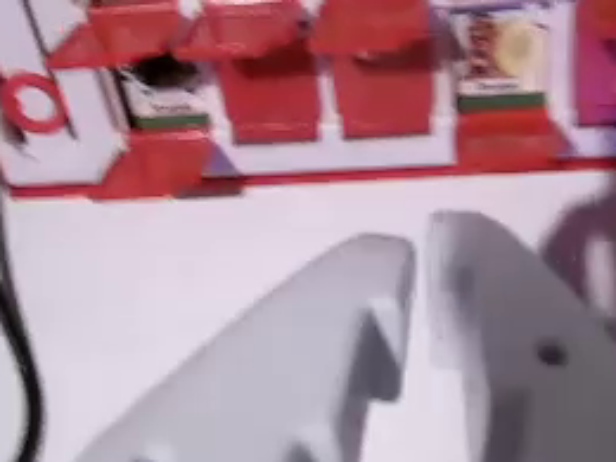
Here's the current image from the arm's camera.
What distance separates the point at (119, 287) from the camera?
9.8in
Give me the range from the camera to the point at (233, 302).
9.5in
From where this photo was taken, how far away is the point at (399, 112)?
8.7in
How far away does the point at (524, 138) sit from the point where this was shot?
8.6in
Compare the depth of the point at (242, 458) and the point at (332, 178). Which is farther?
the point at (332, 178)
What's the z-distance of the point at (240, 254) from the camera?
9.6in
